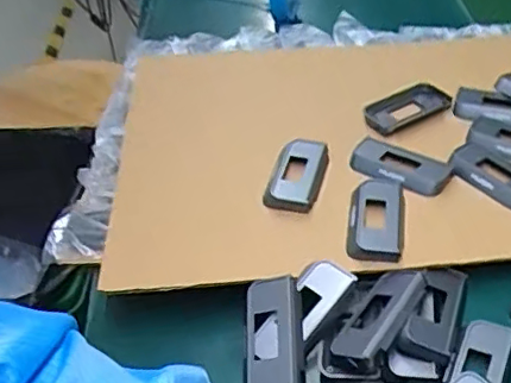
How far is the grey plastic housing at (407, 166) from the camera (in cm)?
49.2
